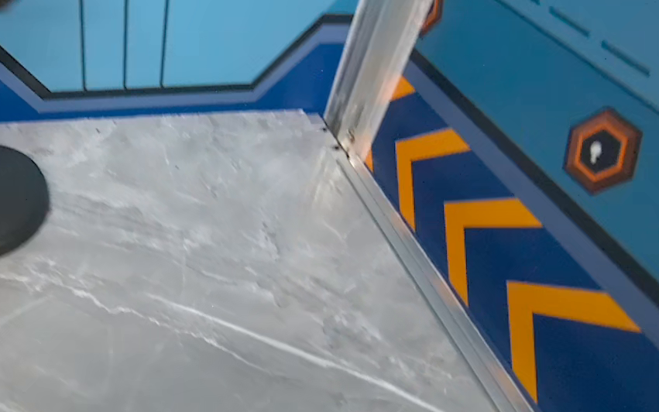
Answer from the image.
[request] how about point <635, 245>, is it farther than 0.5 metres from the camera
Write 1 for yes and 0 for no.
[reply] 0
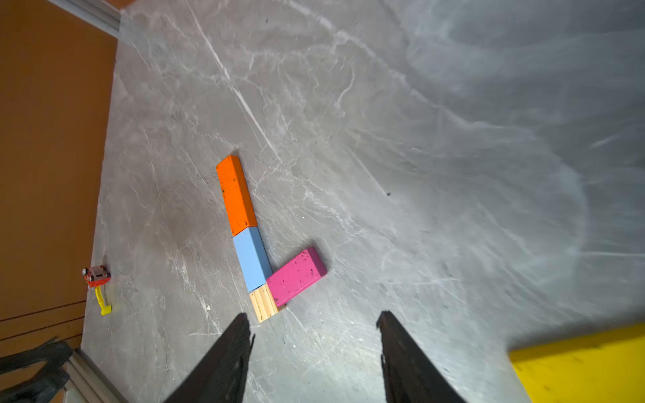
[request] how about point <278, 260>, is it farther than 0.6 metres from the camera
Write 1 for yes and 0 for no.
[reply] 0
